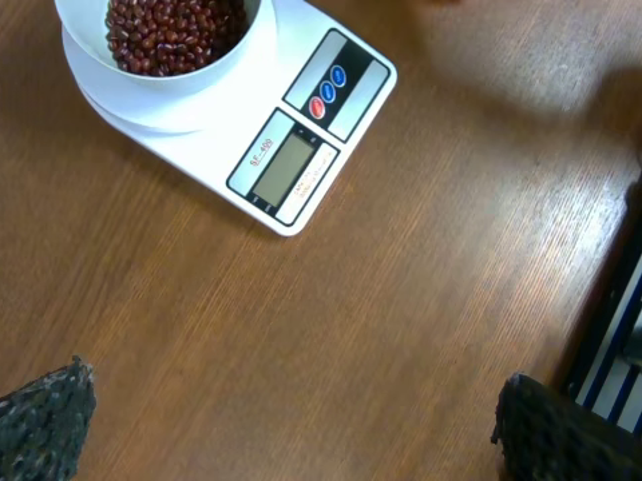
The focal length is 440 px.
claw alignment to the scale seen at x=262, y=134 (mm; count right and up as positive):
(-28, 5)
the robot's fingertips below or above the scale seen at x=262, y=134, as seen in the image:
below
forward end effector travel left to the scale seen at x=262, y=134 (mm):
237
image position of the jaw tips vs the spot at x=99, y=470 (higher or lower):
higher
